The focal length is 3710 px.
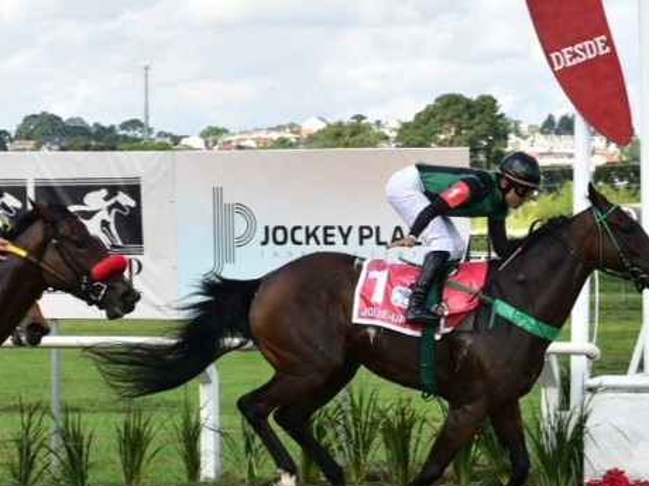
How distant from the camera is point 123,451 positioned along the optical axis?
22.6m

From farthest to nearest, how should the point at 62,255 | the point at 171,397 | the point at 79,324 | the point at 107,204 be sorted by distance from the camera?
the point at 79,324
the point at 171,397
the point at 107,204
the point at 62,255

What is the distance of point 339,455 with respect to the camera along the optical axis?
23005 mm

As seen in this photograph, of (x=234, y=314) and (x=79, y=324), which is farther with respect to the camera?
(x=79, y=324)

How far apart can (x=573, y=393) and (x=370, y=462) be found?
7.28 feet

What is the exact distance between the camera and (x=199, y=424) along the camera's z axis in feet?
76.6

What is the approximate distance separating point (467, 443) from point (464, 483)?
1.96 metres

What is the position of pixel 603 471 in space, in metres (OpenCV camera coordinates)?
(1.58, 1.29, 20.96)

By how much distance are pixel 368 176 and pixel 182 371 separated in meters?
3.20

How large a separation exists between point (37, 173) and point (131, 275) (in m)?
1.00

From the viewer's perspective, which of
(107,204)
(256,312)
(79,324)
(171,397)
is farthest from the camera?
(79,324)

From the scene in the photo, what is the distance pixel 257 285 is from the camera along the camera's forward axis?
21090mm

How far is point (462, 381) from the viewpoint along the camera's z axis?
19.4 m

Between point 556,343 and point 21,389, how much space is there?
2007cm

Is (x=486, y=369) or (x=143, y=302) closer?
(x=486, y=369)

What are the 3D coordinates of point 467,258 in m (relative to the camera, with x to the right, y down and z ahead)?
(0.79, 0.09, 20.46)

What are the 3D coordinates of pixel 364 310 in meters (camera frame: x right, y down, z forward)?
(0.22, 0.36, 19.99)

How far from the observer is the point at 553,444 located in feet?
70.2

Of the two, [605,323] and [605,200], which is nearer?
[605,200]

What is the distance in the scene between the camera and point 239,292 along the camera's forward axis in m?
21.1

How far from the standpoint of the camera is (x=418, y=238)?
1975 centimetres

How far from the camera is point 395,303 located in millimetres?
19812

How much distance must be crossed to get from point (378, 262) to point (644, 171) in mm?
1818
